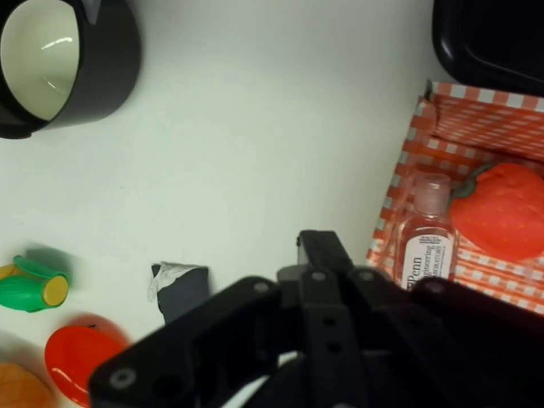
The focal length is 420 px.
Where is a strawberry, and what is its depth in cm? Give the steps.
Location: (503, 208)
Opposite edges: (478, 246), (541, 178)
Span in the image = √((541 − 478)² + (246 − 178)²) = 93 px
Actual span ≈ 4.8 cm
Depth = focal length × actual span / span in the image = 420 × 4.8 / 93 = 21.7 cm
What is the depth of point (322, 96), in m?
0.277
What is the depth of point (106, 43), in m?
0.251
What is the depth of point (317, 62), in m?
0.272
